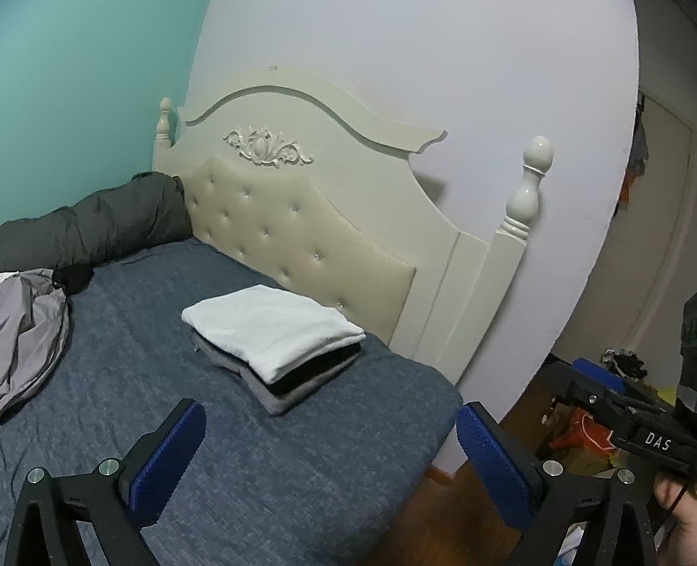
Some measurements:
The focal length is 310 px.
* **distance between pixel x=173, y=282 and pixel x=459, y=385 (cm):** 88
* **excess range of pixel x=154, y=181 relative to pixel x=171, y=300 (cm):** 18
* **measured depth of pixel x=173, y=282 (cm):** 80
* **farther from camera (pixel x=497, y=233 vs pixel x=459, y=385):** pixel x=459, y=385
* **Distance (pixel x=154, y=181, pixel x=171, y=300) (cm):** 52
